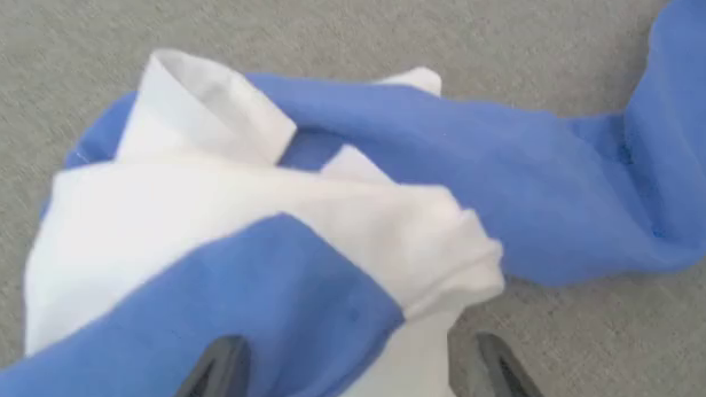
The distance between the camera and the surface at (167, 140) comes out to 14 centimetres.
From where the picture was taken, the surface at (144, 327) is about 11 centimetres away.
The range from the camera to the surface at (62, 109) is 22 centimetres.
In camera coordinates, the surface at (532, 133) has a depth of 18 centimetres.
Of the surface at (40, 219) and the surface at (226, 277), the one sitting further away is the surface at (40, 219).
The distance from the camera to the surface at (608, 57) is 26 centimetres.
